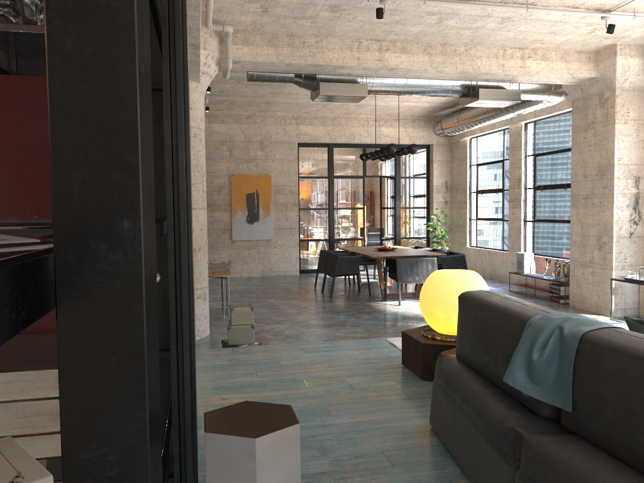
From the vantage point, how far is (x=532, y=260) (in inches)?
386

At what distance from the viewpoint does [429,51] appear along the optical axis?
7175 mm

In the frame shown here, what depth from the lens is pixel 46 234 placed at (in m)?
0.57

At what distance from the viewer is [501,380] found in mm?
2116

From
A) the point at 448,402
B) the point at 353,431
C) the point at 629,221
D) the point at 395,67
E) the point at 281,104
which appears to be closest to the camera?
the point at 448,402

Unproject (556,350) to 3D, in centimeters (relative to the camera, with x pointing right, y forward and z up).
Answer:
(76, 181, -35)

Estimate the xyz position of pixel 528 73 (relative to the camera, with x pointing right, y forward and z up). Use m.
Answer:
(2.78, 7.49, 2.26)

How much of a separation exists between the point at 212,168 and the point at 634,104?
8.40 meters

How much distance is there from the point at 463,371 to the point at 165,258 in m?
1.34

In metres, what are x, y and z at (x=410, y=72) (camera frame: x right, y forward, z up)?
(1.17, 7.36, 2.23)

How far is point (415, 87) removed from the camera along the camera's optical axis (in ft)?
26.2

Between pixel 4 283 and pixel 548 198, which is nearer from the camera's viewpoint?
pixel 4 283

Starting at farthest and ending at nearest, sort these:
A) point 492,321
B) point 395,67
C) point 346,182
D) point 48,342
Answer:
point 346,182 → point 395,67 → point 492,321 → point 48,342

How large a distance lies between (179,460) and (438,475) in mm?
1365

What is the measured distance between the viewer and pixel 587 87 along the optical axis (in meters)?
8.05

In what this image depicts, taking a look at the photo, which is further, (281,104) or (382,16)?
(281,104)

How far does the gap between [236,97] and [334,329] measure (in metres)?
6.01

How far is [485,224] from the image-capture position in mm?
12367

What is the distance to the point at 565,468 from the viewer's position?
5.06ft

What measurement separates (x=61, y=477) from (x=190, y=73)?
5534 mm

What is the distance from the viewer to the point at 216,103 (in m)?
11.8

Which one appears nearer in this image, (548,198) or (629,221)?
(629,221)

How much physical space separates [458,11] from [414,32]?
783 millimetres
